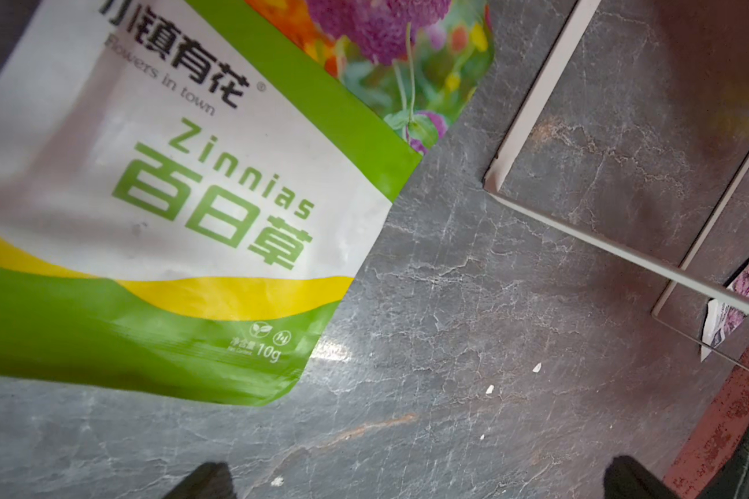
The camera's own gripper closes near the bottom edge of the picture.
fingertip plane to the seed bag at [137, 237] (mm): 44
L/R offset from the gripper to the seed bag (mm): left: 83
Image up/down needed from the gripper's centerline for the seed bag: up
